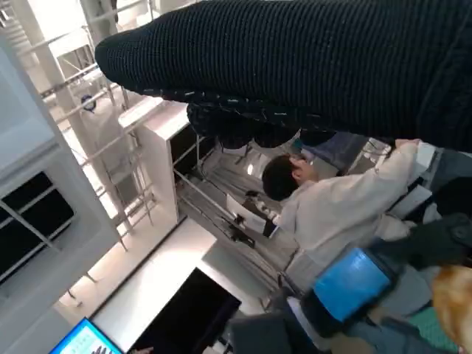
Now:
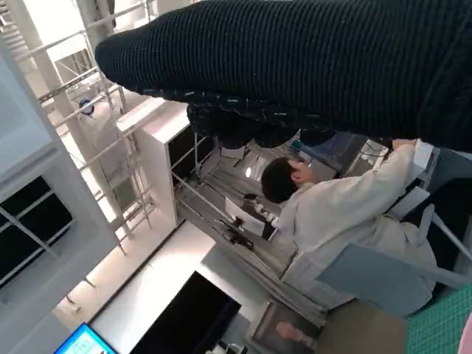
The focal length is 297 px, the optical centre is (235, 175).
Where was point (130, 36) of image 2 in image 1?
on the gripper
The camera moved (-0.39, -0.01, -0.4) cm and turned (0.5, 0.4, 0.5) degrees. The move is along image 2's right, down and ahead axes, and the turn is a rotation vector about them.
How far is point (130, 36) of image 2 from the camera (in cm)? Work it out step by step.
In image 1: it moves with the camera, so can't triangulate
Estimated depth ≈ 8.5 cm
